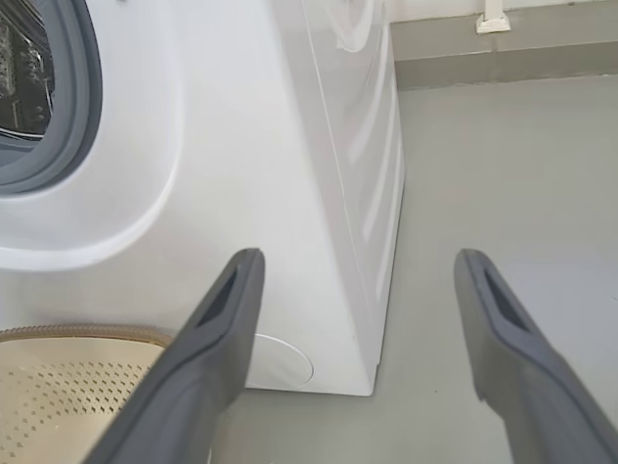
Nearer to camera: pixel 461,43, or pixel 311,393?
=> Pixel 311,393.
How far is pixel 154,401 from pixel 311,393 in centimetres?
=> 50.5 centimetres.
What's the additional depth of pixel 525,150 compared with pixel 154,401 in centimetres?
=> 69.0 centimetres.
